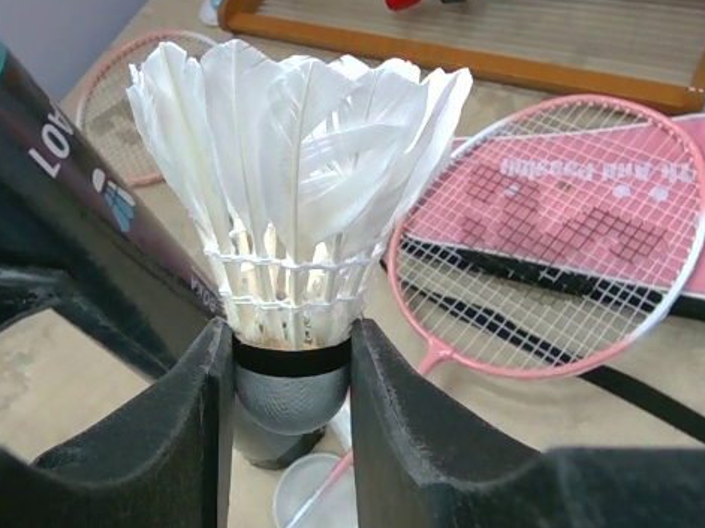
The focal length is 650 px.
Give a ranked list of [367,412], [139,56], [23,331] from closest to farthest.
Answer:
[367,412]
[23,331]
[139,56]

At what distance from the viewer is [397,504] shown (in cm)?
7.0

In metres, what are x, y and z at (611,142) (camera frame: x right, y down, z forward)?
(0.192, -0.091, 0.502)

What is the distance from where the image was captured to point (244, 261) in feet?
0.398

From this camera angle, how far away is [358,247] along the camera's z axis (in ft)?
0.407

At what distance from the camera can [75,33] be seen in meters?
0.808

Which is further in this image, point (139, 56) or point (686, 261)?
point (139, 56)

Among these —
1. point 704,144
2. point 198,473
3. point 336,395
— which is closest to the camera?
point 198,473

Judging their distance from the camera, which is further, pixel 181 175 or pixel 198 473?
pixel 181 175

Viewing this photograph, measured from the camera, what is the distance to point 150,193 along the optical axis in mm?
652

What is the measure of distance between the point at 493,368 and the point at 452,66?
290mm

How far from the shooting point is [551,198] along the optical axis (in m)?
0.491

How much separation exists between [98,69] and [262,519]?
59.1 cm

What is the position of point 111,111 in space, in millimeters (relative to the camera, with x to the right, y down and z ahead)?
(-279, -176, 731)

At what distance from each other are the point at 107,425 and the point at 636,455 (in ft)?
0.228

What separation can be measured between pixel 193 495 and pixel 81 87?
0.808 m

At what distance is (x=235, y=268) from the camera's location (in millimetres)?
124

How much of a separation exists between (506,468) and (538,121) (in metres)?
0.497

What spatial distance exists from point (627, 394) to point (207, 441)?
0.401 meters

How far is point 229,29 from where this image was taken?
72.5cm

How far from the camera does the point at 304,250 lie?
0.394 ft

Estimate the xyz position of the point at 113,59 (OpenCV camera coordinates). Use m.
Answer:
(-0.296, -0.253, 0.780)

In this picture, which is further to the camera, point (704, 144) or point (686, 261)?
point (704, 144)
